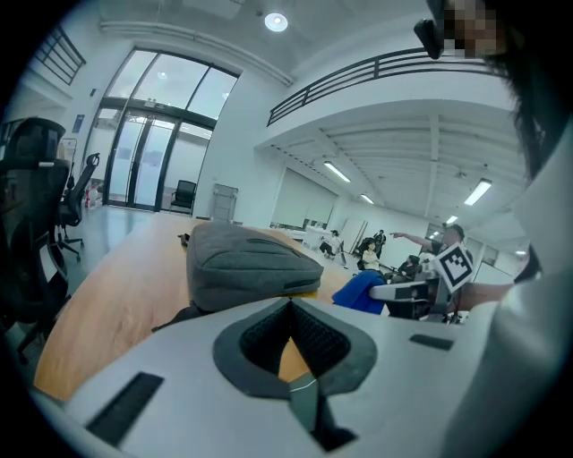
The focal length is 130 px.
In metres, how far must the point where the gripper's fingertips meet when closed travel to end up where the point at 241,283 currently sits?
0.171

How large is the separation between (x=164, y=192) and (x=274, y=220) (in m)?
3.490

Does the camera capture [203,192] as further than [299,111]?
Yes

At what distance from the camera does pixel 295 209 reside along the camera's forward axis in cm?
517.1

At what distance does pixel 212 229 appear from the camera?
34.1 centimetres

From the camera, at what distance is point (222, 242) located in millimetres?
269

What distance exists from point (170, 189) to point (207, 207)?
116.7cm

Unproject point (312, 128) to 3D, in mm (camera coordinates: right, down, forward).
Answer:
(420, -1748, 1964)

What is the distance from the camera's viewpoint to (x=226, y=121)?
2.855 m

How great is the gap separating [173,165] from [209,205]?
1480mm

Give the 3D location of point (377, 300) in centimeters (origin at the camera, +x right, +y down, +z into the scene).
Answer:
(17.4, 13.6, 21.8)

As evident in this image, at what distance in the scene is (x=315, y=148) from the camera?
316.1cm

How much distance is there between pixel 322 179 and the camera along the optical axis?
17.457 ft

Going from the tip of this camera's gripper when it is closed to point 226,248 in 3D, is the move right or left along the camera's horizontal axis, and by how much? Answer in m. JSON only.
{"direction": "left", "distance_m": 0.132}

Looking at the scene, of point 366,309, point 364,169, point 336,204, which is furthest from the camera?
point 336,204

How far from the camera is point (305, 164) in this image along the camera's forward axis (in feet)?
15.119

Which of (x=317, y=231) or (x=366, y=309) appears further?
(x=317, y=231)

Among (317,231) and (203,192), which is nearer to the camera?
(203,192)

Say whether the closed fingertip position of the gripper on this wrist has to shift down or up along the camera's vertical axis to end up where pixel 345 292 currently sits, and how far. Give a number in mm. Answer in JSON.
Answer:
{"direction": "down", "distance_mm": 70}

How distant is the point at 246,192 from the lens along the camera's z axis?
3796 mm

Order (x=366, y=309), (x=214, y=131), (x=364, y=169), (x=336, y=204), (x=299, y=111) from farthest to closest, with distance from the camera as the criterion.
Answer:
(x=336, y=204), (x=364, y=169), (x=214, y=131), (x=299, y=111), (x=366, y=309)

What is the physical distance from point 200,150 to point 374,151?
4.297 m

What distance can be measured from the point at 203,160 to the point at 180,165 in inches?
27.01

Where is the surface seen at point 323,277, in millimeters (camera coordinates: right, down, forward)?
(165, 221, 598)

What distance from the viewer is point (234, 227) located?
38.2cm

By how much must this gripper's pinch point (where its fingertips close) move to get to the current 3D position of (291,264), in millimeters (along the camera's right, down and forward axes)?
(0, 35, 236)

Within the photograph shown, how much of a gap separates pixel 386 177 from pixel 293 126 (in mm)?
2943
